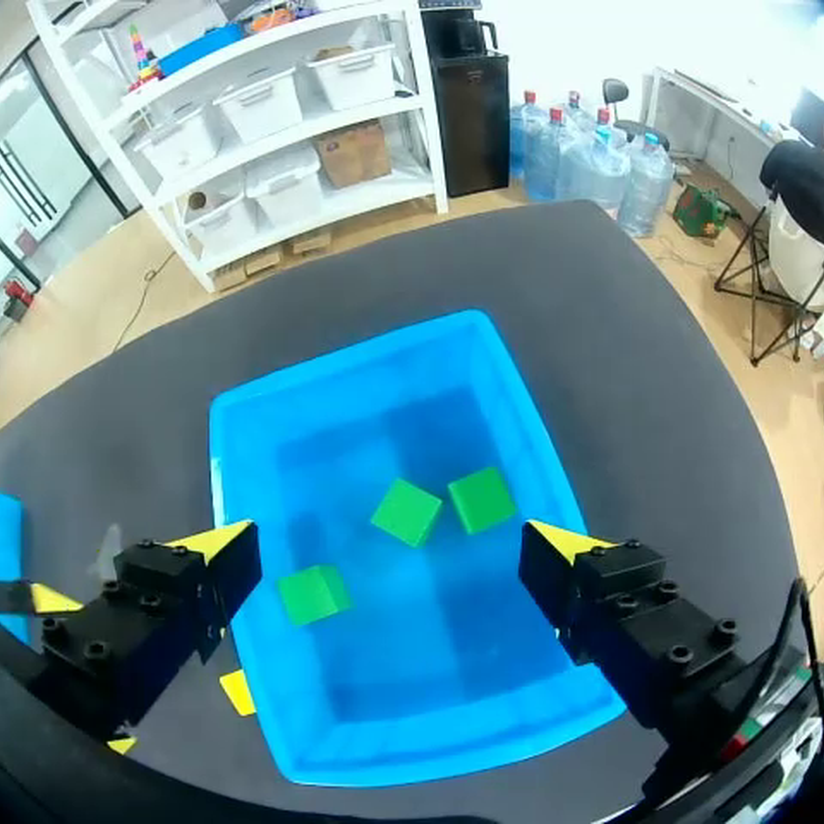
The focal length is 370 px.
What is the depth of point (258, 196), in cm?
114.4
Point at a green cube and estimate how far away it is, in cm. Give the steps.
Location: (409, 510)
Endpoints: (384, 499), (432, 526)
Span in the image = sqrt((432 - 384)^2 + (526 - 499)^2) = 55 px
True span: about 3.0 cm
Distance = focal length * true span / span in the image = 370 * 3.0 / 55 = 20.2 cm
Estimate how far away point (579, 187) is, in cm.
107.7
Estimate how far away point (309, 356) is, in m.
0.29
